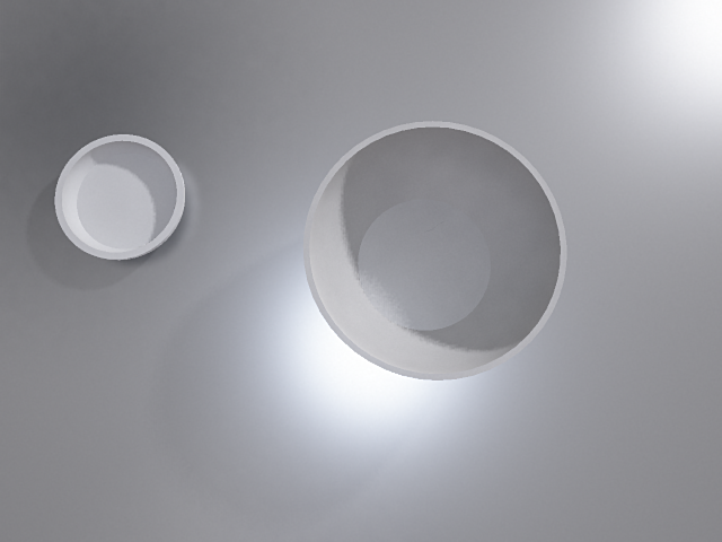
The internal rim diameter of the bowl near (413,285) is 95 millimetres.
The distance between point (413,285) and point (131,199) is 133 millimetres.
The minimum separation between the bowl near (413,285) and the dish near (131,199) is 65 millimetres.
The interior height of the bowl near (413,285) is 40 millimetres.
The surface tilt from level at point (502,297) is 53°.
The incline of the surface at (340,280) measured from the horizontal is 56°.
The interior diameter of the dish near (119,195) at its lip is 51 millimetres.
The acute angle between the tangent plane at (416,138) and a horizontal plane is 80°.
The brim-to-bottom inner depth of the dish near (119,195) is 8 millimetres.
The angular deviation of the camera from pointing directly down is 9°.
